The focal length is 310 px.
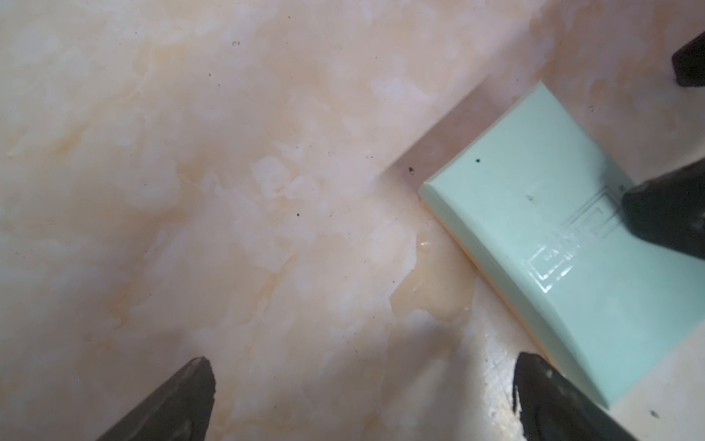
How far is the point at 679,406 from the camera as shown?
0.377ft

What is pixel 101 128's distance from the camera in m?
0.14

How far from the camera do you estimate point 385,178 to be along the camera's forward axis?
13.2 centimetres

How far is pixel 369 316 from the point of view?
0.12 metres

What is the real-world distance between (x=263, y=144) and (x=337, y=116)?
3.5 centimetres

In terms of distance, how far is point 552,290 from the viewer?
0.09 m

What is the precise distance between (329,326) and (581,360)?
0.267 feet

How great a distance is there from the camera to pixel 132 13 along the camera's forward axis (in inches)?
5.91

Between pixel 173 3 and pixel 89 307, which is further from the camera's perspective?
pixel 173 3

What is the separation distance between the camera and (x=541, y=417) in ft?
0.28

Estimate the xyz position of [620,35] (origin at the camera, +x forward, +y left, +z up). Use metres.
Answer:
(0.138, -0.124, 0.081)

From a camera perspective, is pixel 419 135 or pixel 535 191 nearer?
pixel 535 191

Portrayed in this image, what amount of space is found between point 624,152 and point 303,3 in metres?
0.16

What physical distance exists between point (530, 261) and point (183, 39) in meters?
0.17

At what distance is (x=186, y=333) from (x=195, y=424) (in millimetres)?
41

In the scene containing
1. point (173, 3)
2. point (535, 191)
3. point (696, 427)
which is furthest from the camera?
point (173, 3)

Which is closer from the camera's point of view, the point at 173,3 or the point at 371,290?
the point at 371,290

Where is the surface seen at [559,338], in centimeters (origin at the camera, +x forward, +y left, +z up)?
(9.3, -6.1, -3.2)

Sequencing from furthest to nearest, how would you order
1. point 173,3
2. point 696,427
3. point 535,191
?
point 173,3 > point 696,427 > point 535,191

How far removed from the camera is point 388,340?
12.3 centimetres

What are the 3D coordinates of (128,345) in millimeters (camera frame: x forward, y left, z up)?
(127, 86, -45)

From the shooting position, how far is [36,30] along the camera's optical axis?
151 millimetres

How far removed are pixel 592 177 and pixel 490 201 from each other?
0.103 ft
